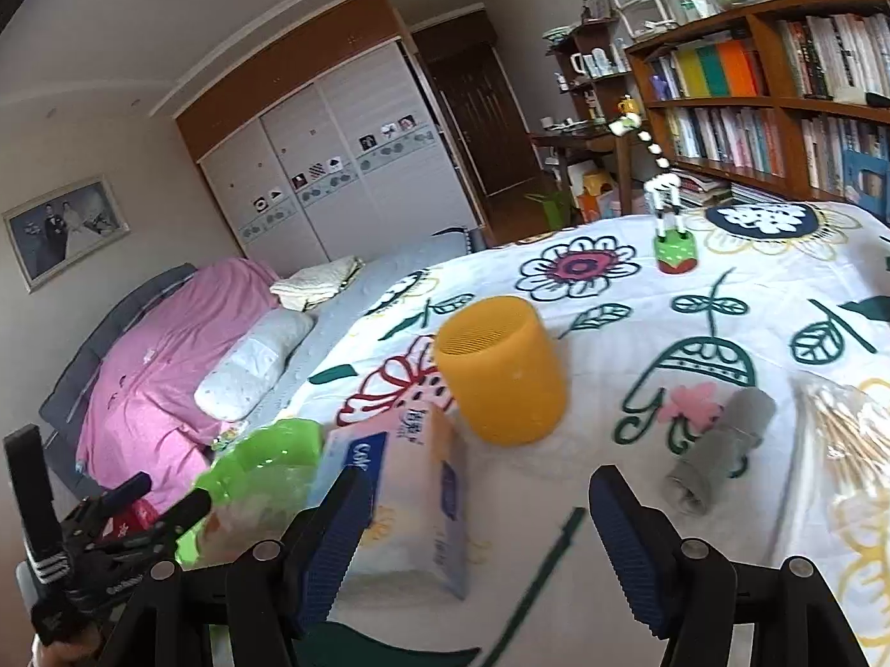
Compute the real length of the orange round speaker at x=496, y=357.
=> 96 mm
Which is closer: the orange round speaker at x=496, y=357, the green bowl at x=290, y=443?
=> the orange round speaker
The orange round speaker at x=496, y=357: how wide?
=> 67 mm
